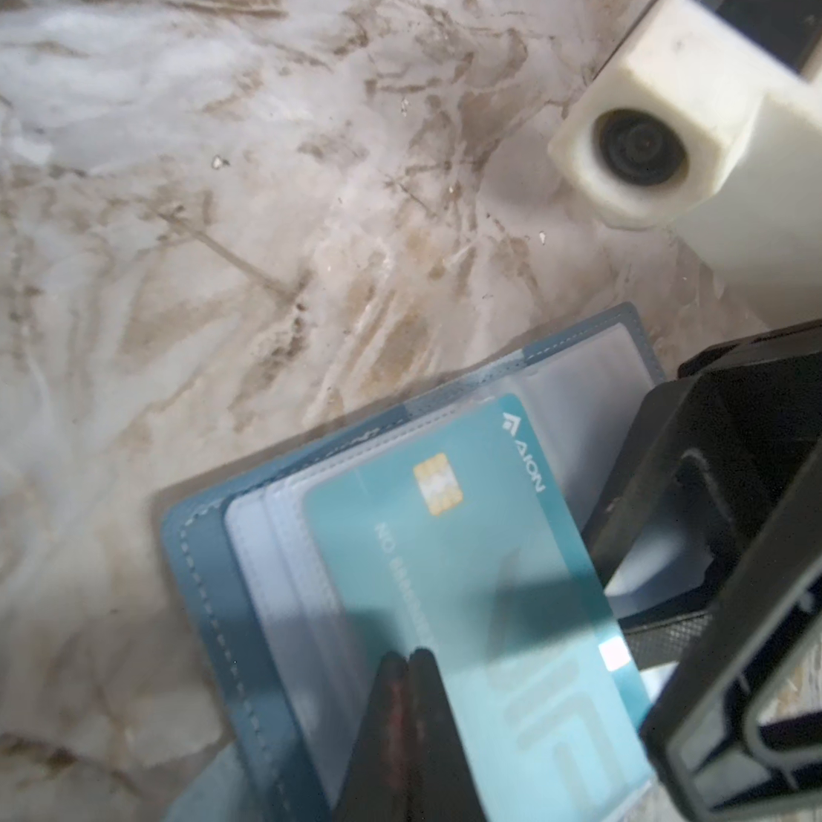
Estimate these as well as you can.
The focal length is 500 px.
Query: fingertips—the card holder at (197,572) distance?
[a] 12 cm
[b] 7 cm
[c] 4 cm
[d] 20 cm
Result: [c]
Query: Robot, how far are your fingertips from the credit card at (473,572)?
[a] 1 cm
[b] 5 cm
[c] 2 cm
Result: [c]
